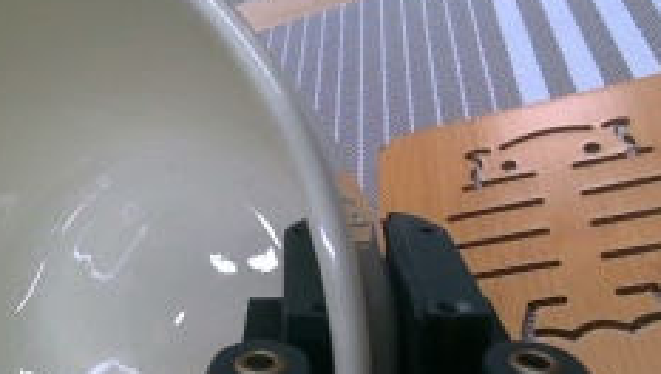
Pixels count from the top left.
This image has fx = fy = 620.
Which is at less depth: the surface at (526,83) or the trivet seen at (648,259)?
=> The trivet seen at (648,259) sits closer.
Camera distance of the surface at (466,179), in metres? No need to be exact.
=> Close to 0.25 metres.
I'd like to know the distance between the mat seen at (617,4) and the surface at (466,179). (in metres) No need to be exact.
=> Just about 0.13 metres.
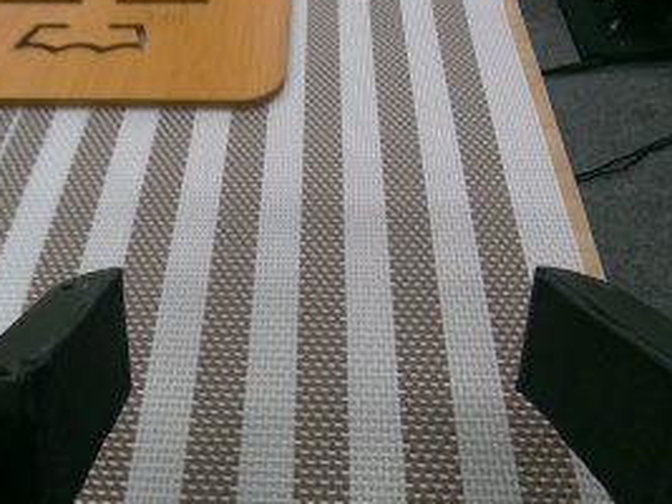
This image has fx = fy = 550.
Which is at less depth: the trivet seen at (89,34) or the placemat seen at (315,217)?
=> The placemat sits closer.
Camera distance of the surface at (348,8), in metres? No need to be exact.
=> Close to 0.20 metres.
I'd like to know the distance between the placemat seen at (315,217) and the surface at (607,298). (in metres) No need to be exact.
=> Just about 0.08 metres.
